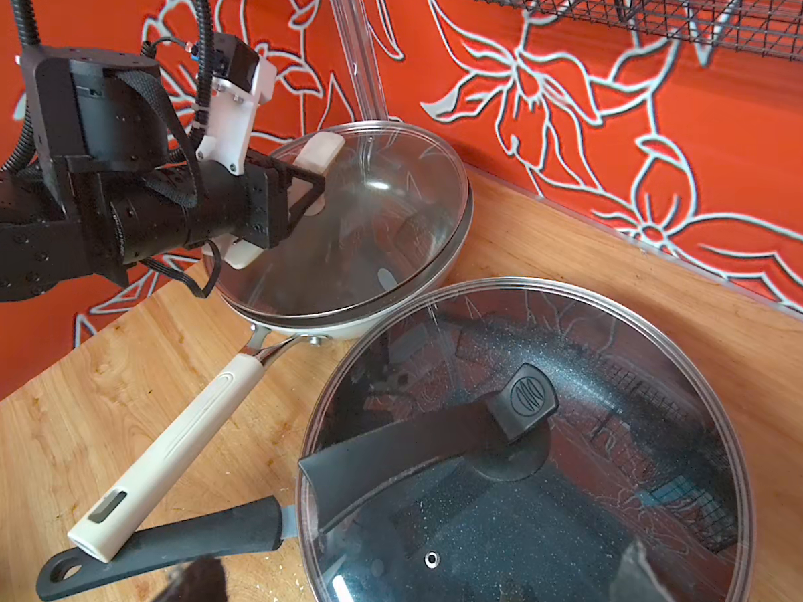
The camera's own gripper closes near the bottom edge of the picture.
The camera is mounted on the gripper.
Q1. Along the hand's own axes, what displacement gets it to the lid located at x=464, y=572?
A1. right 2.5 cm, then down 16.5 cm, then forward 12.1 cm

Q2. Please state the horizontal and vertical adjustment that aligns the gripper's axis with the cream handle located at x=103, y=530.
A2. left 21.8 cm, then down 16.8 cm

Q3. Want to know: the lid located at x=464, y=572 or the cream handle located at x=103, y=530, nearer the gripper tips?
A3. lid

